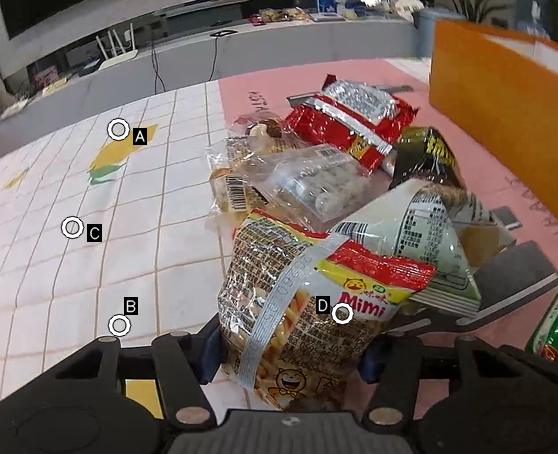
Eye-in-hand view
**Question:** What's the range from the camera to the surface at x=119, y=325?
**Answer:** 19.2 centimetres

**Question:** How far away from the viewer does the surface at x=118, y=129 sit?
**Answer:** 41.8 centimetres

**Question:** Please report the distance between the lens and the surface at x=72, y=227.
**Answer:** 27.4 centimetres

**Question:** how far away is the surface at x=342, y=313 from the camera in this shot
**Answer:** 10.0 centimetres

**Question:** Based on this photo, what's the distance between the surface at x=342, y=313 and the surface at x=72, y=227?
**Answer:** 28.1 centimetres

